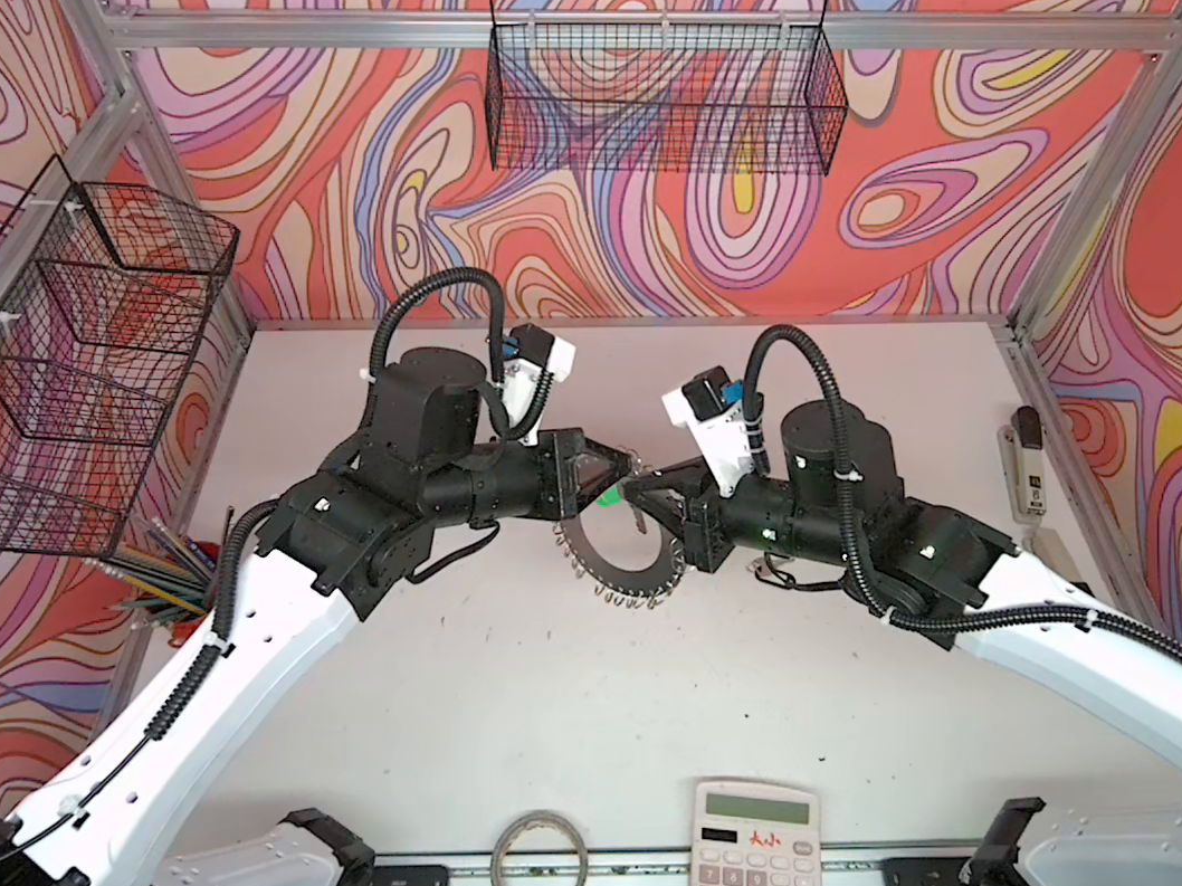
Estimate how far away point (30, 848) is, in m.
0.383
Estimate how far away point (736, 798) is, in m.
0.776
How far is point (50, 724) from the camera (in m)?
0.829
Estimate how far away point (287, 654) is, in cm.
45.8
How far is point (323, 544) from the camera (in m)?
0.480
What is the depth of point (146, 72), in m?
0.972
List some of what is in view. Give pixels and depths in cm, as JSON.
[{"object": "white stapler", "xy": [1025, 438], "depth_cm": 105.7}, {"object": "white desk calculator", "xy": [755, 874], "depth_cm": 75.0}]
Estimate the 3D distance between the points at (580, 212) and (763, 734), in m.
0.708
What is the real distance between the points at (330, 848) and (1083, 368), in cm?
109.9
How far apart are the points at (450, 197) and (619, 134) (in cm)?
24.5
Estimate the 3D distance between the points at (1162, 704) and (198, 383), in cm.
115.5
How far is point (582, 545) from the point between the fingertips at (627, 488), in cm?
8.8
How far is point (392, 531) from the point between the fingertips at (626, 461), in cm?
23.6
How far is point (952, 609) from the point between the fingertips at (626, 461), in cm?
27.3
